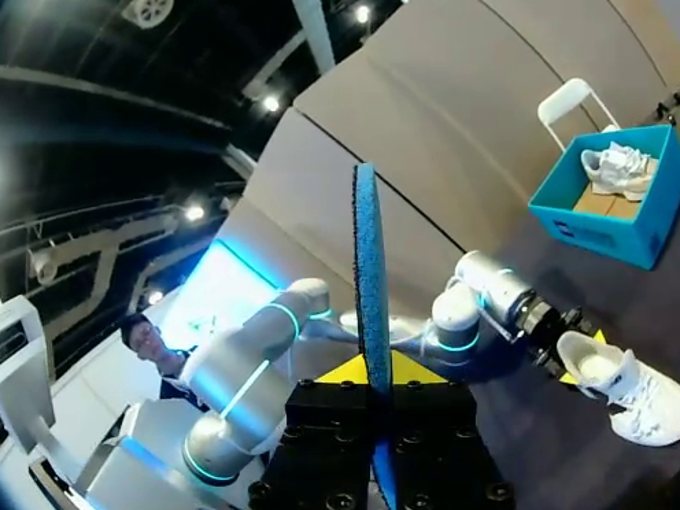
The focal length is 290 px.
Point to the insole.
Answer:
[366, 266]

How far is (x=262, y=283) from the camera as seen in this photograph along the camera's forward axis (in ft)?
6.720

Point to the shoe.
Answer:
(625, 390)

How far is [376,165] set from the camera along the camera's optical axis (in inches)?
63.55

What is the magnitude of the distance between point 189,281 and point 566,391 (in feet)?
7.162

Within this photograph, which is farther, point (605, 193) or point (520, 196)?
point (520, 196)

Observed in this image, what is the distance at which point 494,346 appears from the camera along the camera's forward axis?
637 mm

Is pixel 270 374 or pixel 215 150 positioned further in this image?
pixel 215 150

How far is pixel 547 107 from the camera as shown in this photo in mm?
1275

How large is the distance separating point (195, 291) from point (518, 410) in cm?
206.4

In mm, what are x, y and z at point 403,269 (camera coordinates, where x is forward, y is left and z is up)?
(1846, -413, -95)

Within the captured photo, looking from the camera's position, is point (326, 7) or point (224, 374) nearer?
point (224, 374)

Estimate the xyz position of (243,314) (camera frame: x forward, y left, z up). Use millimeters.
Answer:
(2006, 715, -433)

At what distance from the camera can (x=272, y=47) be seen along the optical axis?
4161mm

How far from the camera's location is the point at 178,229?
502.7 cm

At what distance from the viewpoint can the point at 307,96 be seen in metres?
1.537

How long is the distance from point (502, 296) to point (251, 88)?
5.886 m

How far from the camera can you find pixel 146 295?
4.768m

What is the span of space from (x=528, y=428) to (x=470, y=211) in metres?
1.512
